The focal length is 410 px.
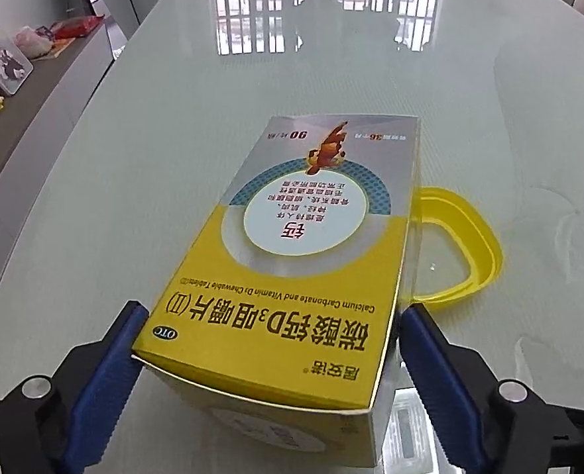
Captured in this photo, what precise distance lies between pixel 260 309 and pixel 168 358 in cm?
2.7

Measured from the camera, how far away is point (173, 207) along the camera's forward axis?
239 mm

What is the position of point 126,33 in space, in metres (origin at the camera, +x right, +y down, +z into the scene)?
(-0.837, -1.019, 1.745)

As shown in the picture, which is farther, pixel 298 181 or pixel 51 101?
pixel 51 101

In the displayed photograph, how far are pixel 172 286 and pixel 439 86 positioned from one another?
1.062 feet

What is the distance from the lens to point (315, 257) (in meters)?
0.111

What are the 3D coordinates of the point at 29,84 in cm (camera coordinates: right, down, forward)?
(-85.9, -48.4, 105.8)

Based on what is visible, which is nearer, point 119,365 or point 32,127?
point 119,365

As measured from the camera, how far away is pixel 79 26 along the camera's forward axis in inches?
49.58

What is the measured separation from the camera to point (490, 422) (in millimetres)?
69

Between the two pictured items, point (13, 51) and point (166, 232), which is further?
point (13, 51)

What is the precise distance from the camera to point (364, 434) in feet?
0.311

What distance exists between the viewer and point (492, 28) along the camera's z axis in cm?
46.6

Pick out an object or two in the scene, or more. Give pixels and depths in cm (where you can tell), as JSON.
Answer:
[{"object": "yellow plastic ring", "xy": [466, 245]}, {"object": "glossy white table", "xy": [341, 37], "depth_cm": 40.7}]

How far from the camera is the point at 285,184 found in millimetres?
133

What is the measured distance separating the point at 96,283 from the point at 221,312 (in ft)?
0.434

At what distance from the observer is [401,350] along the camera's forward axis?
108mm
